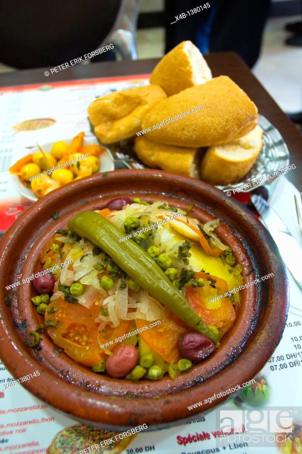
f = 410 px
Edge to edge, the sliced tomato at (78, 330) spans 4.9 centimetres.
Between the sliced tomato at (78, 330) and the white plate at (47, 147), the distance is 23.9 centimetres.
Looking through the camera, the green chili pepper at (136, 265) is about 26.4 centimetres away.
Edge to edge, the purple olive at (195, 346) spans 1.8 centimetres.
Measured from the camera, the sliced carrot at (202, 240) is 29.6 centimetres away.
